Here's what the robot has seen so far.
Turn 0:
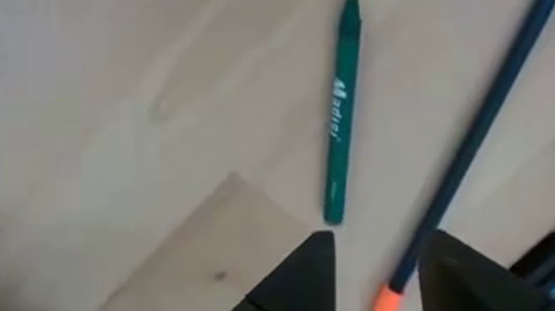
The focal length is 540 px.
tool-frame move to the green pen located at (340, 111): left: 0.5 centimetres, up: 0.7 centimetres, forward: 9.5 centimetres
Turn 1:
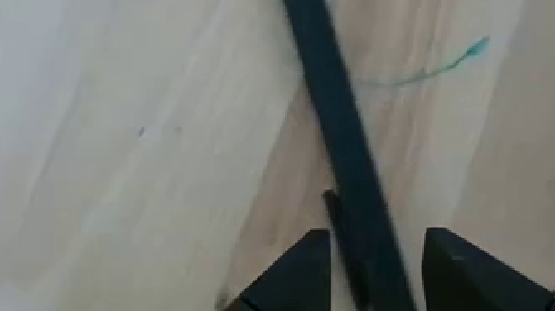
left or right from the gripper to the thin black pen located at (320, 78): left
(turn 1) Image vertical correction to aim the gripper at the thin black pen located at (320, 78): up
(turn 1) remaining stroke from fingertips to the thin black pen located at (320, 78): 3.0 centimetres
